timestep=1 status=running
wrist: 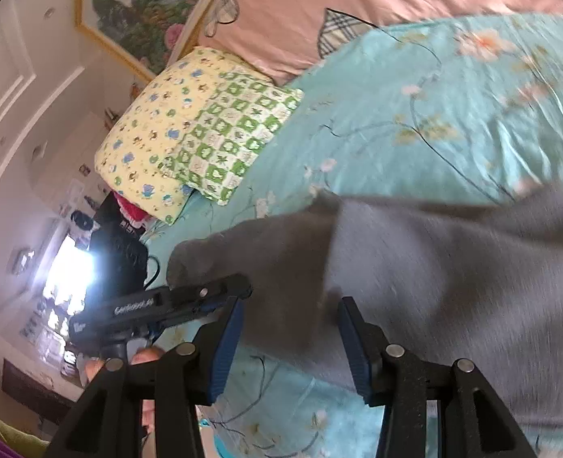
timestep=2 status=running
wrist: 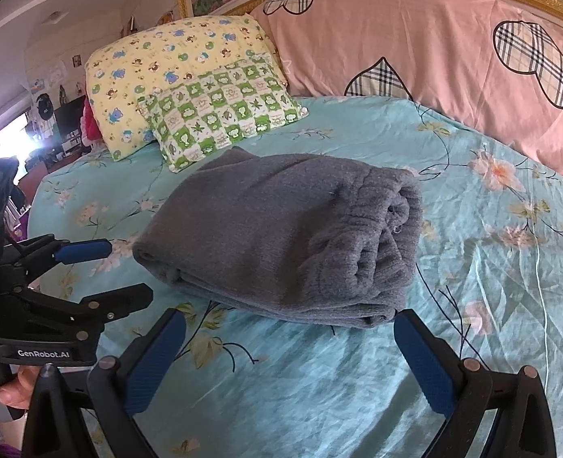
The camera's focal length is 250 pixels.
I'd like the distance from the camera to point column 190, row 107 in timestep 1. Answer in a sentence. Point column 190, row 107 in timestep 1 sits 566 mm from the camera.
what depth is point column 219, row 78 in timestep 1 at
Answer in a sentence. The scene depth at point column 219, row 78 in timestep 1 is 571 mm.
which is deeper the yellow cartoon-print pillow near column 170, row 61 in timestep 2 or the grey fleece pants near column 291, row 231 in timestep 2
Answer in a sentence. Of the two, the yellow cartoon-print pillow near column 170, row 61 in timestep 2 and the grey fleece pants near column 291, row 231 in timestep 2, the farther is the yellow cartoon-print pillow.
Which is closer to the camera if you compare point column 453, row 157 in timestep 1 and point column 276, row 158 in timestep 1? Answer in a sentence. Looking at point column 453, row 157 in timestep 1 and point column 276, row 158 in timestep 1, what sits nearer the lens is point column 453, row 157 in timestep 1.
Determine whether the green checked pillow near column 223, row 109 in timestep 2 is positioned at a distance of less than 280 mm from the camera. Nope.
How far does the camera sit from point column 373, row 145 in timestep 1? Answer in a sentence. The distance from the camera to point column 373, row 145 in timestep 1 is 272 mm.
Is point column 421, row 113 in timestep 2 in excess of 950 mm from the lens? Nope.
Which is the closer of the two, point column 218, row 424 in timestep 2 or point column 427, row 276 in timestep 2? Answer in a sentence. Looking at point column 218, row 424 in timestep 2 and point column 427, row 276 in timestep 2, the camera sits closer to point column 218, row 424 in timestep 2.
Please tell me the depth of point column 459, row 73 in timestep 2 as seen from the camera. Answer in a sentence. Relative to the camera, point column 459, row 73 in timestep 2 sits at a depth of 296 mm.
